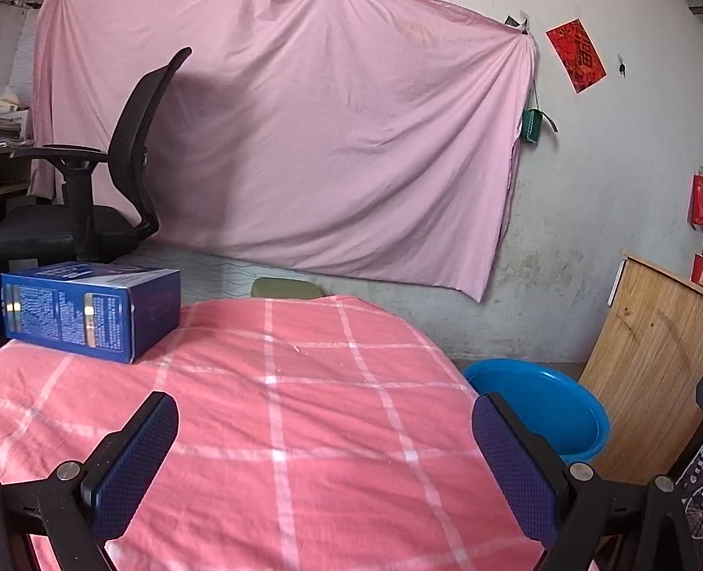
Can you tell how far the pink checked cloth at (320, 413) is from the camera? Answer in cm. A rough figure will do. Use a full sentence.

In camera coordinates, the pink checked cloth at (320, 413) has a depth of 29 cm.

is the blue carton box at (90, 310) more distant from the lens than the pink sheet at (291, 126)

no

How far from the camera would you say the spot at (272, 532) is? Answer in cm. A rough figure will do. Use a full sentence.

The depth of the spot at (272, 532) is 18 cm.

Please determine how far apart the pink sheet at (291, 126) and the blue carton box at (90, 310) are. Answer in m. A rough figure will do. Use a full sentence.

Taking depth into account, the pink sheet at (291, 126) and the blue carton box at (90, 310) are 1.00 m apart.

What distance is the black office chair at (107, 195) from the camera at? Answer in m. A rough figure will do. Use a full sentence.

The camera sees the black office chair at (107, 195) at a depth of 1.01 m.

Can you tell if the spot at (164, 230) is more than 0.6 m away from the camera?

yes

